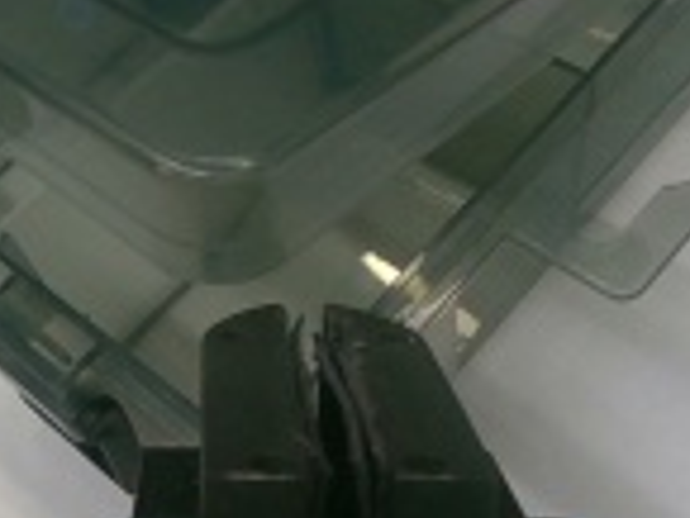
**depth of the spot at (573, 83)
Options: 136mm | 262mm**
136mm

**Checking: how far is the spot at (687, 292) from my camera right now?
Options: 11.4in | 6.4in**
6.4in

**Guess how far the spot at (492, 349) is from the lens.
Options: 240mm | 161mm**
161mm

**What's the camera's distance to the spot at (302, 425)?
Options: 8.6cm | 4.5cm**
8.6cm

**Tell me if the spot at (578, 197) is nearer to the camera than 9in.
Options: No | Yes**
Yes

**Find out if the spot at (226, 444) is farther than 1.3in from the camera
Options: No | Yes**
Yes

